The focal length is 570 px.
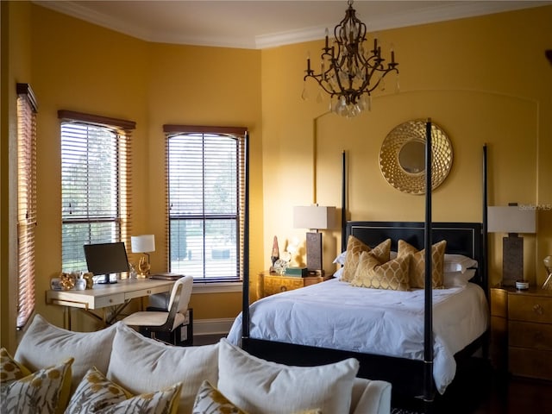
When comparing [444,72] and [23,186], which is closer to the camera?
[23,186]

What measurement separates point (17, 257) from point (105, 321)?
151 cm

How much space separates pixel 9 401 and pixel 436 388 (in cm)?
253

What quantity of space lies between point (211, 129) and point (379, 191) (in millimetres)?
1927

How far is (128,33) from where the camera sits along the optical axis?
5938 mm

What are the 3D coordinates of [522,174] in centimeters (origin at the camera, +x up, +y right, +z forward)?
(29, 222, 518)

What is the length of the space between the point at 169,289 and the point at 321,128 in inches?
91.1

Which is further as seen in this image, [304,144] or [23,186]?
[304,144]

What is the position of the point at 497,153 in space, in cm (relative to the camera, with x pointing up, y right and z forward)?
(49, 204, 529)

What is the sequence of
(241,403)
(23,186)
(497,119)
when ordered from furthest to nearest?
(497,119)
(23,186)
(241,403)

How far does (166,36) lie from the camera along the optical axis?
6180mm

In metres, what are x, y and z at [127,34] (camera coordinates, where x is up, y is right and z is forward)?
(1.79, -1.54, 5.93)

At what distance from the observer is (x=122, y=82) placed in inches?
232

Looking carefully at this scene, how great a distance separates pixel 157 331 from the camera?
5156 mm

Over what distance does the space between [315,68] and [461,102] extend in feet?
5.19

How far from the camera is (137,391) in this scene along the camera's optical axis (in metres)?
2.28

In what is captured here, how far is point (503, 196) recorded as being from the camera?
207 inches

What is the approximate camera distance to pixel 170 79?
6.22 metres

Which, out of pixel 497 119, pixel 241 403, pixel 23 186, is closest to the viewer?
pixel 241 403

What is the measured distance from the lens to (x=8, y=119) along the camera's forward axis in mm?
3725

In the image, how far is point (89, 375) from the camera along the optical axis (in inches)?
90.4

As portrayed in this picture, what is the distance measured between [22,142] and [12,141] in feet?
2.16
